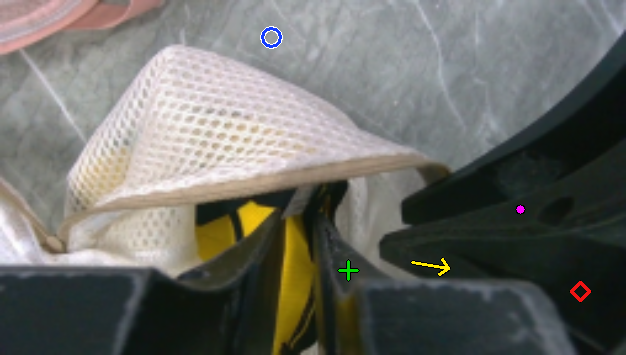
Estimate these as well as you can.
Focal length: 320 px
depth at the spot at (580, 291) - 0.086 m
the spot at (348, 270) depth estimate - 0.080 m
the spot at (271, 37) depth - 0.201 m
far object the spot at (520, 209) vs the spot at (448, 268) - the spot at (448, 268)
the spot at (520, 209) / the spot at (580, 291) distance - 0.026 m
